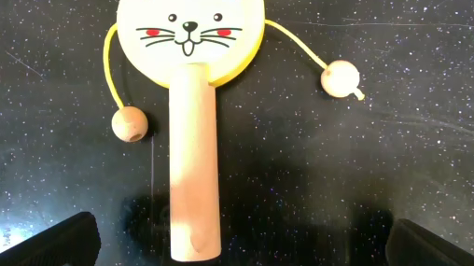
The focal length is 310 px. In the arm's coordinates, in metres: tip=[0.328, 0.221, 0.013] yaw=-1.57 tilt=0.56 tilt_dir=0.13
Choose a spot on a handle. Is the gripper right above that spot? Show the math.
Handle: at (195, 201)
Spot straight below the gripper: (244, 220)
Gap right in the image ≈ -0.013 m
Gap up in the image ≈ 0.009 m
Image right, in the arm's axes = (cos(yaw), sin(yaw)) = (cos(-1.57), sin(-1.57)) = (0.001, -1.000)
Image up, in the arm's axes = (-sin(yaw), cos(yaw)) = (1.000, 0.001)
Move = gap right × image right + gap up × image up = -0.013 × (0.001, -1.000) + 0.009 × (1.000, 0.001) = (0.009, 0.013) m
Target = tip + move = (0.328, 0.221) + (0.009, 0.013) = (0.337, 0.234) m
Distance to move = √(0.009² + 0.013²) = 0.016 m
Lined up (within 0.02 m)? 0.016 < 0.02, so yes
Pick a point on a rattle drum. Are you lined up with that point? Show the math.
Rattle drum: at (194, 144)
Spot straight below the gripper: (244, 220)
Gap right in the image ≈ -0.013 m
Gap up in the image ≈ 0.025 m
Image right, in the arm's axes = (cos(yaw), sin(yaw)) = (cos(-1.57), sin(-1.57)) = (0.001, -1.000)
Image up, in the arm's axes = (-sin(yaw), cos(yaw)) = (1.000, 0.001)
Move = gap right × image right + gap up × image up = -0.013 × (0.001, -1.000) + 0.025 × (1.000, 0.001) = (0.025, 0.013) m
Target = tip + move = (0.328, 0.221) + (0.025, 0.013) = (0.353, 0.234) m
Distance to move = √(0.025² + 0.013²) = 0.028 m
Lined up (within 0.02 m)? 0.028 ≥ 0.02, so no
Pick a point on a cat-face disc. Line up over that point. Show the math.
Cat-face disc: at (190, 21)
Spot straight below the gripper: (244, 220)
Gap right in the image ≈ -0.015 m
Gap up in the image ≈ 0.060 m
Image right, in the arm's axes = (cos(yaw), sin(yaw)) = (cos(-1.57), sin(-1.57)) = (0.001, -1.000)
Image up, in the arm's axes = (-sin(yaw), cos(yaw)) = (1.000, 0.001)
Move = gap right × image right + gap up × image up = -0.015 × (0.001, -1.000) + 0.060 × (1.000, 0.001) = (0.060, 0.015) m
Target = tip + move = (0.328, 0.221) + (0.060, 0.015) = (0.388, 0.236) m
Distance to move = √(0.060² + 0.015²) = 0.062 m
Lined up before moving (within 0.02 m)? 0.062 ≥ 0.02, so no
